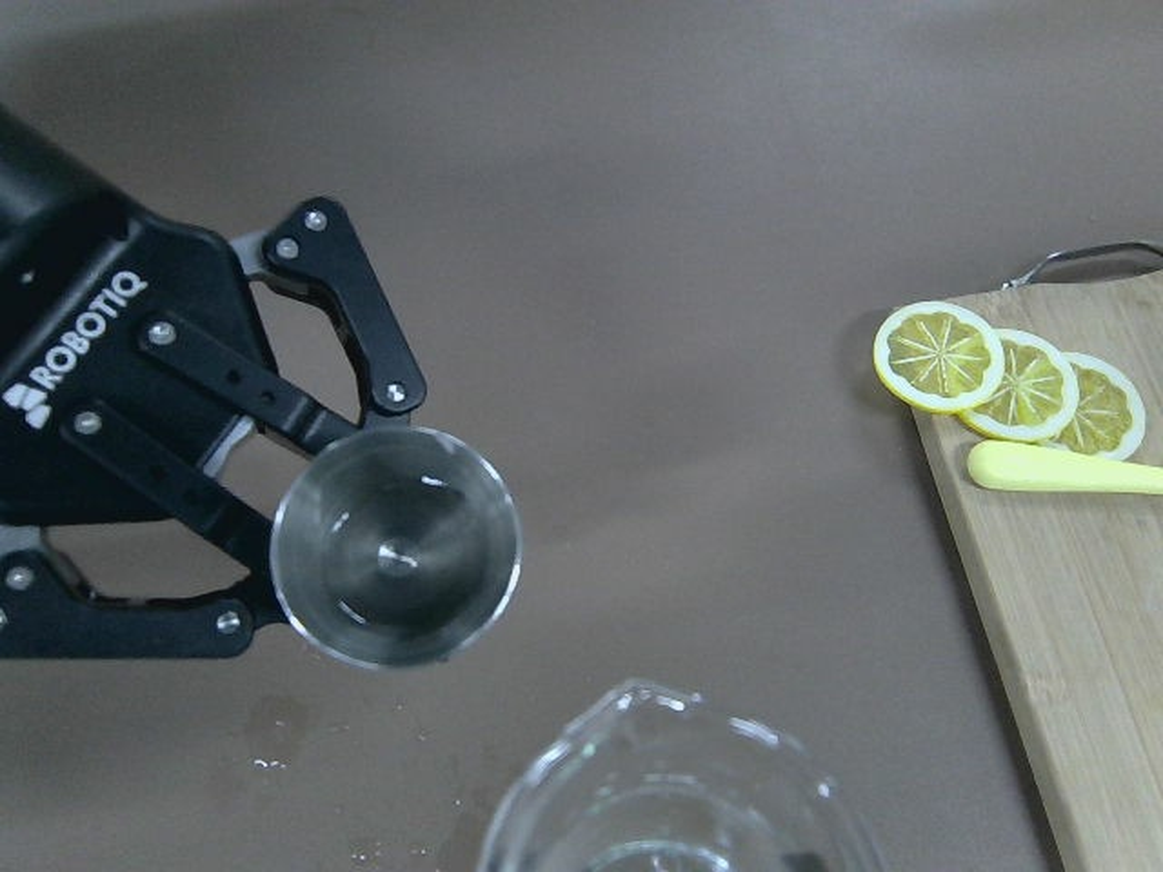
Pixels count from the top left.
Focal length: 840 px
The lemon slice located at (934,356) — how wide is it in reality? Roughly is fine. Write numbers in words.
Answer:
Six centimetres
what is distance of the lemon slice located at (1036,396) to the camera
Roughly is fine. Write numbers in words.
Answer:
Thirty-nine centimetres
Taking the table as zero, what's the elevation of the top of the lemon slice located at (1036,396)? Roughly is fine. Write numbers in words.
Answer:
Three centimetres
